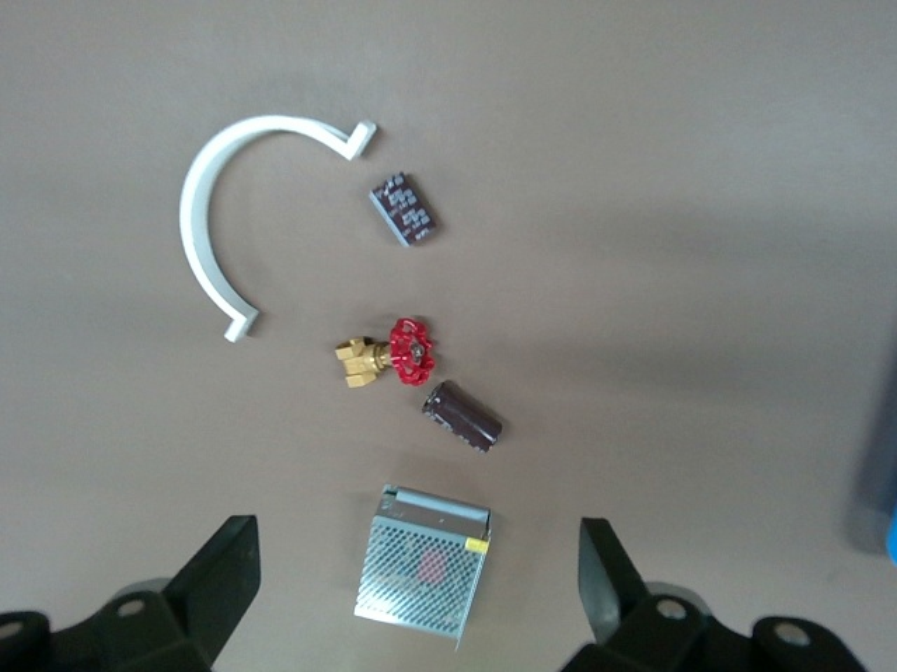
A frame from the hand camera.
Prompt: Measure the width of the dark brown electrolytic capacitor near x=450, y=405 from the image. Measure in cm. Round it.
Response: Roughly 3 cm.

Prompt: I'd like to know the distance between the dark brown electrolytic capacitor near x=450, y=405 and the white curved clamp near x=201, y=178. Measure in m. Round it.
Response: About 0.25 m apart.

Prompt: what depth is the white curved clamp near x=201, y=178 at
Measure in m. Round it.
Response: 0.40 m.

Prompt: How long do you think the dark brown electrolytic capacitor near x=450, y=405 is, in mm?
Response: It measures roughly 64 mm.

